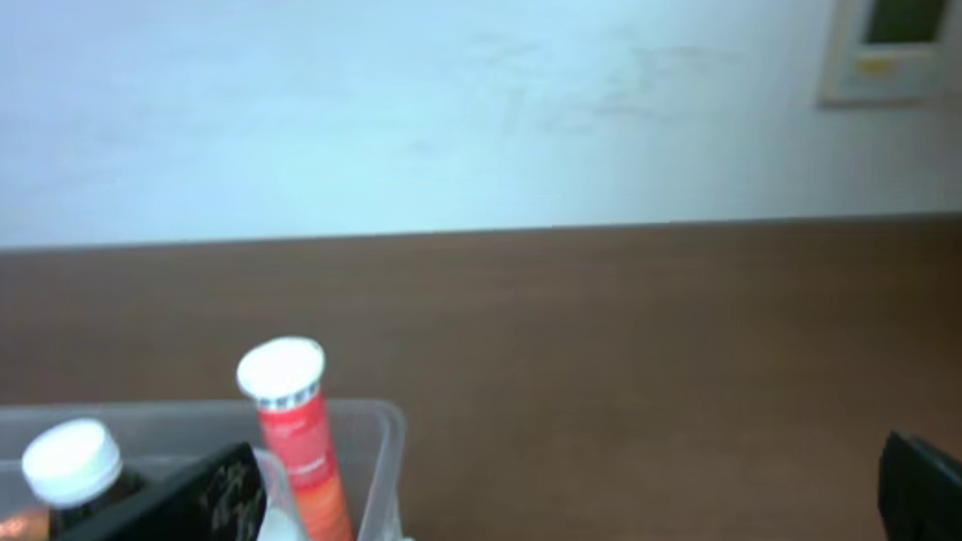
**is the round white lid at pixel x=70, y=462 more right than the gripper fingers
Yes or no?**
no

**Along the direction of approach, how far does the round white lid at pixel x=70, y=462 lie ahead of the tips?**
10.4 centimeters

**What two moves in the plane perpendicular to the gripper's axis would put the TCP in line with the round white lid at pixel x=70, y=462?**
left 18.7 centimeters, then down 9.8 centimeters

